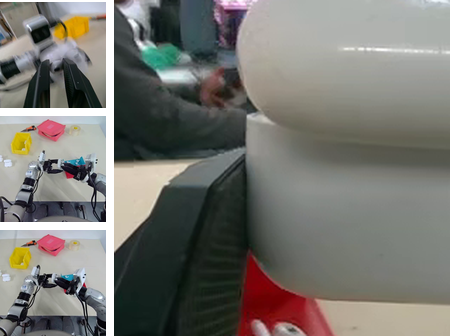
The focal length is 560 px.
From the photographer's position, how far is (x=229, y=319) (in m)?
0.08

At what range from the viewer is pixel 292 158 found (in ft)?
0.29

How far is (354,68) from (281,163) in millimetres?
21

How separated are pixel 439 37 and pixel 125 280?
5.1 cm

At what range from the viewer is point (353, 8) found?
79mm

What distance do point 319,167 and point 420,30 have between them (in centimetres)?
2.6

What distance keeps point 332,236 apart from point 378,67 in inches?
1.13

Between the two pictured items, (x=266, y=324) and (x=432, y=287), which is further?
(x=266, y=324)

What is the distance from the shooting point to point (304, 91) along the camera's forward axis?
0.08 m

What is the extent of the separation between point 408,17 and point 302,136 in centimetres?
2.4

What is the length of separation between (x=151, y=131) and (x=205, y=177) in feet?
3.09

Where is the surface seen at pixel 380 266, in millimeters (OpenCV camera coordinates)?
(16, 16, 89)

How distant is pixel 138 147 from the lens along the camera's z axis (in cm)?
102.8

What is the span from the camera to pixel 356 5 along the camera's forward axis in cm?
7.9

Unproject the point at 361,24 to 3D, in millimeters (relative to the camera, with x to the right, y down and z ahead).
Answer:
(11, -20, 77)

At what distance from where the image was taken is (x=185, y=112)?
3.365ft

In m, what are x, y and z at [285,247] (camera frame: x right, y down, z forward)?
(0.001, 0.013, 0.092)

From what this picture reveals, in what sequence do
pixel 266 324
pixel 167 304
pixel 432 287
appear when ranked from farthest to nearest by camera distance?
pixel 266 324, pixel 432 287, pixel 167 304

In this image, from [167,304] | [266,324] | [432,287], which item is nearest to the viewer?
[167,304]

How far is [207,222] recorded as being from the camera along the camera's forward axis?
0.08 meters

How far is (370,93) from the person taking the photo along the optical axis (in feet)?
0.25
